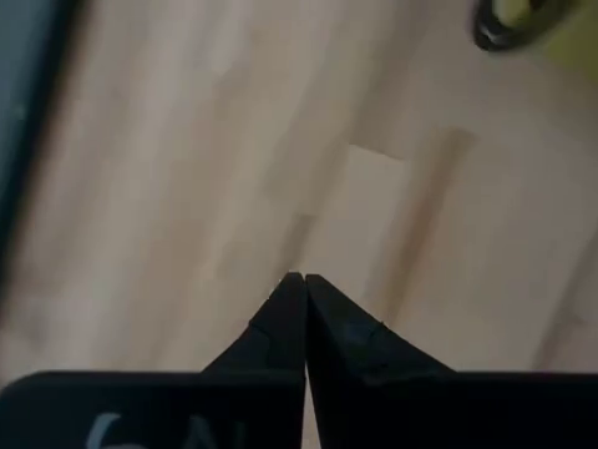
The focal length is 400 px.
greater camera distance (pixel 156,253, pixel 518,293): pixel 156,253
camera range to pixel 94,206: 32.6 cm
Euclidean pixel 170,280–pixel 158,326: 3.8 cm
